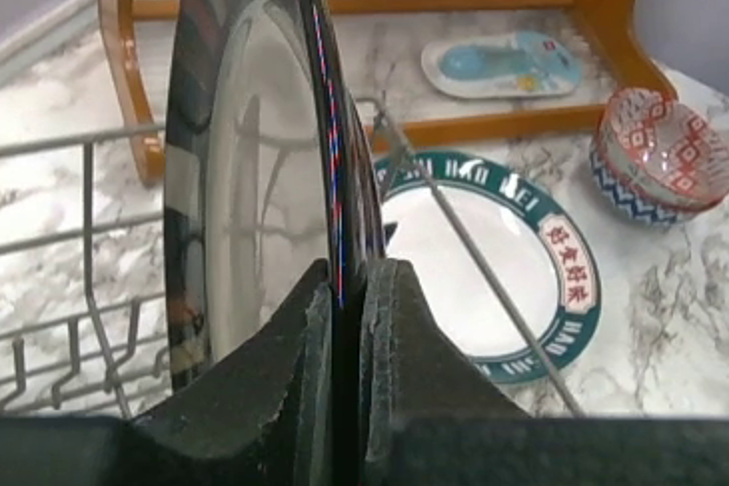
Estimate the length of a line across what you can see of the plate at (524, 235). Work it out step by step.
Real span ≈ 19.3 cm
Opposite edges: (419, 154), (569, 361)
Span in the image = sqrt((569 - 419)^2 + (361 - 154)^2) = 256 px
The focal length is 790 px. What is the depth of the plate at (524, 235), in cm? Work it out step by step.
Depth = focal length * real span / span in the image = 790 * 19.3 / 256 = 59.6 cm
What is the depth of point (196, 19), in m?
0.219
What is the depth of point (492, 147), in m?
0.672
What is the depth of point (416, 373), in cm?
8.9
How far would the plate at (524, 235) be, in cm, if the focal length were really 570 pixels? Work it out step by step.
Depth = focal length * real span / span in the image = 570 * 19.3 / 256 = 43.0 cm
